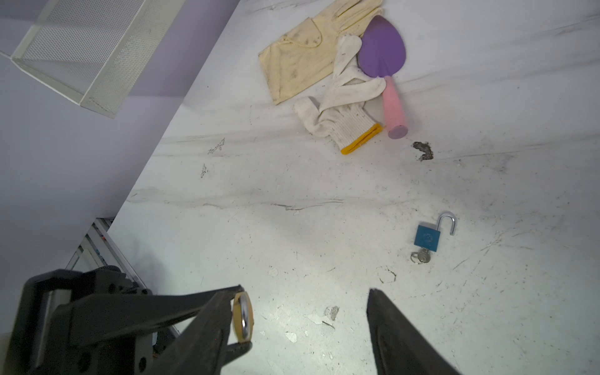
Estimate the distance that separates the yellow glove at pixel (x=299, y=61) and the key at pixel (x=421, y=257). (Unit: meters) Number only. 0.375
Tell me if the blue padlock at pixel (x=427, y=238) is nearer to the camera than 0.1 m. no
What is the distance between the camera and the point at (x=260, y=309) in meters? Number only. 0.322
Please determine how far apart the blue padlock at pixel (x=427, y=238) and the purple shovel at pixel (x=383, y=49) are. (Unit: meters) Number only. 0.286
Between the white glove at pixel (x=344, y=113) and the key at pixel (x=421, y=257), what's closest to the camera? key
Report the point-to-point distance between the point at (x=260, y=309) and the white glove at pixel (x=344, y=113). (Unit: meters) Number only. 0.320
